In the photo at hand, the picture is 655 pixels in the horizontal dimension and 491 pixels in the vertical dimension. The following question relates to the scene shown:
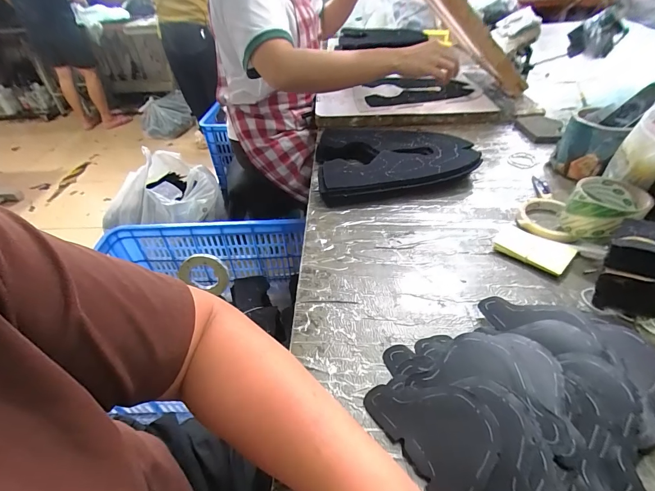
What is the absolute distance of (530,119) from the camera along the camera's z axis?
78.4 centimetres

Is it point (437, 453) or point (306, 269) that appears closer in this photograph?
point (437, 453)

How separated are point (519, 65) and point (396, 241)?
24.77 inches

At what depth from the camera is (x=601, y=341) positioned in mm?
348

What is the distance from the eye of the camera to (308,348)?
1.282 feet

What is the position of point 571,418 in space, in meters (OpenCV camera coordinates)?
(0.216, 0.153, 0.308)

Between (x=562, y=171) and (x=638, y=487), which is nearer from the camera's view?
(x=638, y=487)

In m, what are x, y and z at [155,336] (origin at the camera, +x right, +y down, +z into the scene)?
(-0.127, 0.067, 0.244)

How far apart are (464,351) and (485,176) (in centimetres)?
42.5

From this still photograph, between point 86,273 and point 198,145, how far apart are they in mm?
2454

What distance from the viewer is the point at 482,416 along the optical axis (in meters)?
0.306

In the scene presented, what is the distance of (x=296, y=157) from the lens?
91.0 cm

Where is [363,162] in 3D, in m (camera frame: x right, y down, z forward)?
(0.068, -0.159, 0.642)

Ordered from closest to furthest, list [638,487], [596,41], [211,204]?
[638,487], [596,41], [211,204]

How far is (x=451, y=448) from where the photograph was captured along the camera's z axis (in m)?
0.298

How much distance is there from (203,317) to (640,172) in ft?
1.934

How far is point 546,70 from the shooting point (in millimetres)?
999

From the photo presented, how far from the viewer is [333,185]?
1.923 feet

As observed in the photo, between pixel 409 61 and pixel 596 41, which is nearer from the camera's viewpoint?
pixel 409 61

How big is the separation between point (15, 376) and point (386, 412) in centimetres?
28.9

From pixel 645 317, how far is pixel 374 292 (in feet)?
1.020

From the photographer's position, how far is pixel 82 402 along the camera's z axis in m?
0.188

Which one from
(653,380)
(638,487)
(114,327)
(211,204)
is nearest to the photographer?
(114,327)
